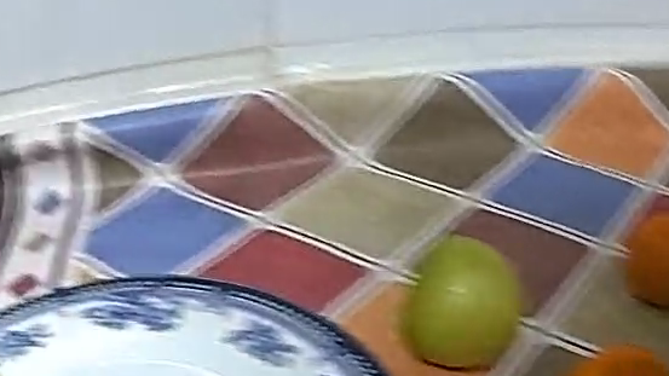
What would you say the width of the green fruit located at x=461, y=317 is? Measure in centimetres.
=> Around 4.2 cm, I'd say.
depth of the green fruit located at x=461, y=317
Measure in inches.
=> 10.4 in from the camera.
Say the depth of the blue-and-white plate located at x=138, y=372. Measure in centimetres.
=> About 28.5 cm.
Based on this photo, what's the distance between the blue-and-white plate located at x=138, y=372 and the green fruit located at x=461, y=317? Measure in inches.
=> Estimated: 5.0 in.
